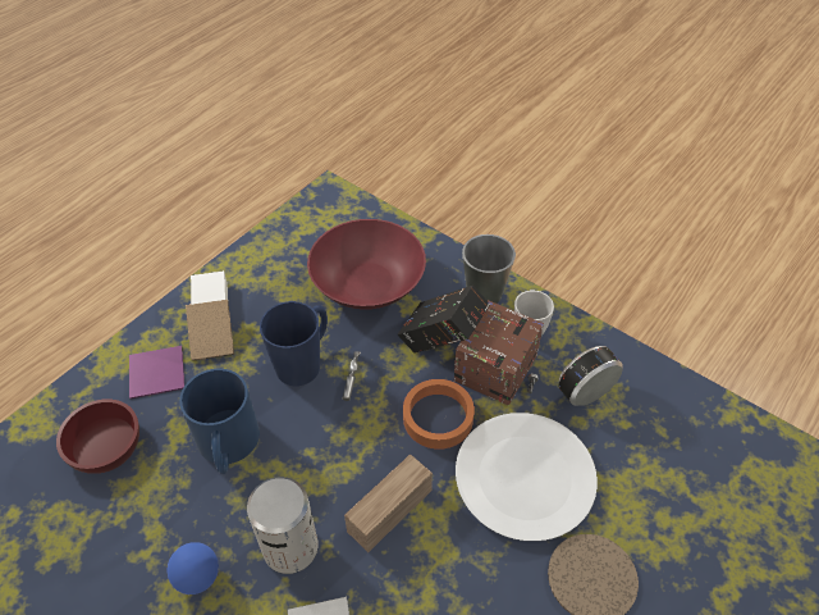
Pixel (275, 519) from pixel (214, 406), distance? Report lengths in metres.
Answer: 0.257
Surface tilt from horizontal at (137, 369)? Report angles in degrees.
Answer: 0
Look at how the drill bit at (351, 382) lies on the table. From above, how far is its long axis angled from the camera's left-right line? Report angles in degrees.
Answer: 81
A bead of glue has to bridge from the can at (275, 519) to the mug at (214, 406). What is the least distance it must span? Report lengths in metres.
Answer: 0.080
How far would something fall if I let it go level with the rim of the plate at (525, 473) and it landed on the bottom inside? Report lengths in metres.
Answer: 0.010
